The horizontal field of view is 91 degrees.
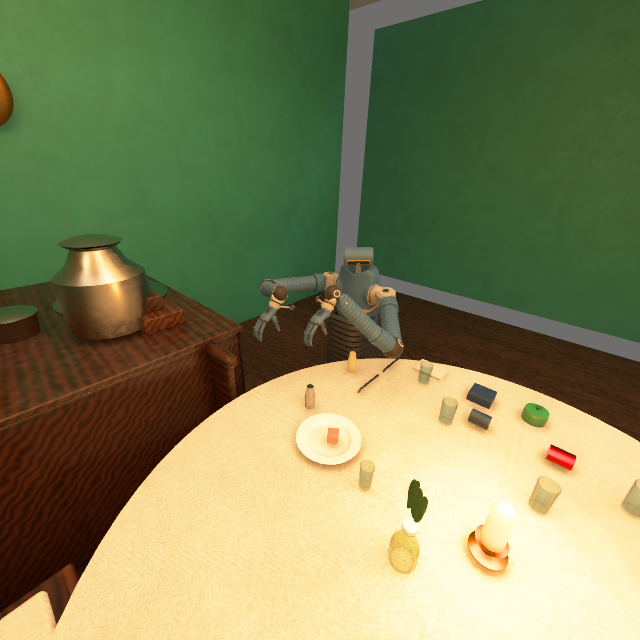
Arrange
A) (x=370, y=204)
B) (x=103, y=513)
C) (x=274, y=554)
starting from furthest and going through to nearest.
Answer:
1. (x=370, y=204)
2. (x=103, y=513)
3. (x=274, y=554)

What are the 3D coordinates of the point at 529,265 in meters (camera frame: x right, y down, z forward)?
(3.031, -0.789, 4.491)

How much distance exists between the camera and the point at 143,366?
148.0cm

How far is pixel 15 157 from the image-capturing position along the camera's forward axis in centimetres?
214.2

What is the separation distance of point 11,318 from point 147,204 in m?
1.650

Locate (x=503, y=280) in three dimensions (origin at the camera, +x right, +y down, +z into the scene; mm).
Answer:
(2822, -608, 4774)

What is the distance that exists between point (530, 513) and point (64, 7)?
3894 mm

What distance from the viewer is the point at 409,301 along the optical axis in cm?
498.2

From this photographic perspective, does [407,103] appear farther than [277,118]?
Yes

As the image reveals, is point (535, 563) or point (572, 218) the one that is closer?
point (535, 563)

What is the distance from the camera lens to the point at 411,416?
158.2 centimetres

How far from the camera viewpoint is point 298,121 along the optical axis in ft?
12.513

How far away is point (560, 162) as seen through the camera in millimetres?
3928

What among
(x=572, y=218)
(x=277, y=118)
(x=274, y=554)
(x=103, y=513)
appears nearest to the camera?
(x=274, y=554)

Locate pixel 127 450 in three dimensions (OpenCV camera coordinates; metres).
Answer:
(-0.977, 0.662, 1.576)

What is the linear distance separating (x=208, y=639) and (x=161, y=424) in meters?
1.066

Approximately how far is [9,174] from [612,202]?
5899mm

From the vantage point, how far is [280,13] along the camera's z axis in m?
3.225

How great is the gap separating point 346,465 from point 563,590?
2.473 ft

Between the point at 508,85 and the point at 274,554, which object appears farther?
the point at 508,85

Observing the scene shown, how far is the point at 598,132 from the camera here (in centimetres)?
363.1

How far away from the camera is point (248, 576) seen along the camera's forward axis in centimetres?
94.5

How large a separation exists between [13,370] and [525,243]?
5.448m
